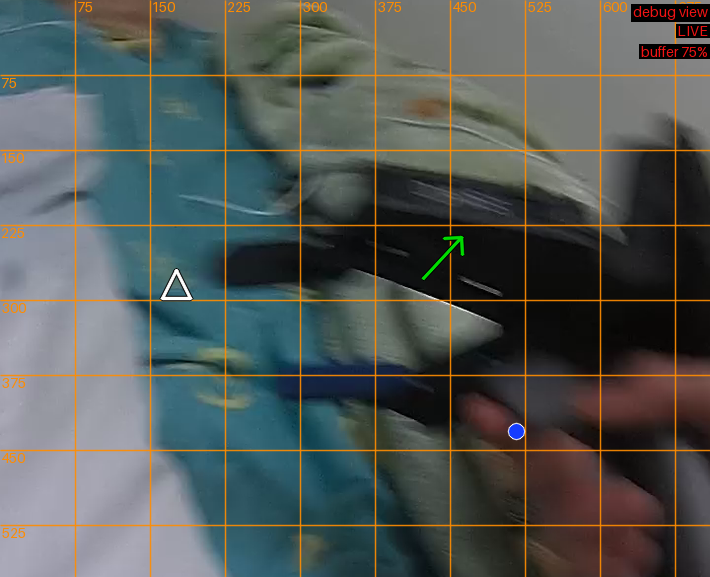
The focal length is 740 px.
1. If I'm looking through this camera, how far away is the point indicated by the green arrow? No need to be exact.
Estimated at 24cm.
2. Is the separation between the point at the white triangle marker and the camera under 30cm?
nope
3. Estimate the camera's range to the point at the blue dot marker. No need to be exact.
I'd estimate 28cm.
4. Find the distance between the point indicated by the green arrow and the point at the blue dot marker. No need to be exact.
Roughly 8cm in a straight line.
